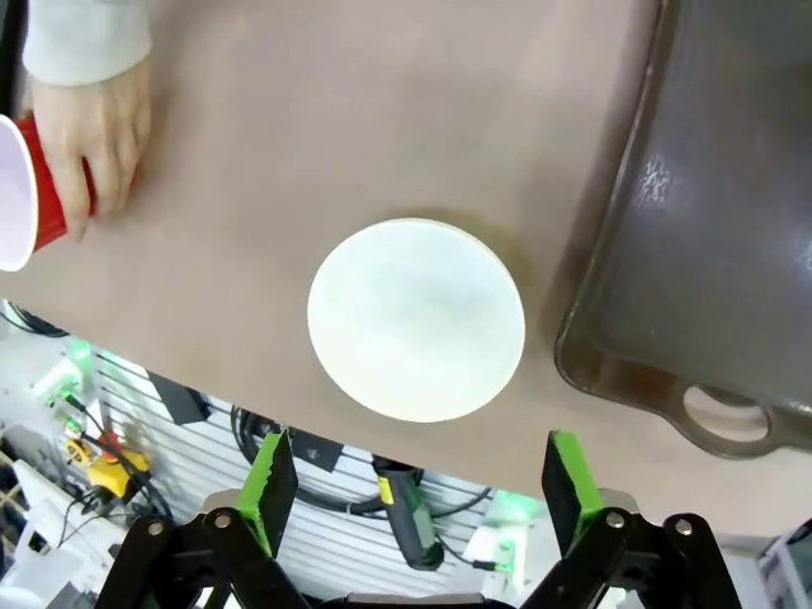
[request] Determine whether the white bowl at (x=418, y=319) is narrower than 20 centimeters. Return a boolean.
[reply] True
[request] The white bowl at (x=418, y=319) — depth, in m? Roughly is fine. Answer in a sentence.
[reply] The white bowl at (x=418, y=319) appears at a camera distance of 0.24 meters.
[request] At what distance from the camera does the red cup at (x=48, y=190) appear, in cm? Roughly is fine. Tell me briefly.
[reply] The red cup at (x=48, y=190) sits 20 centimeters from the camera.
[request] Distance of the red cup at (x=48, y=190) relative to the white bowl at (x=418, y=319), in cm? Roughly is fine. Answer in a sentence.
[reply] The estimated distance from the red cup at (x=48, y=190) to the white bowl at (x=418, y=319) is 22 centimeters.
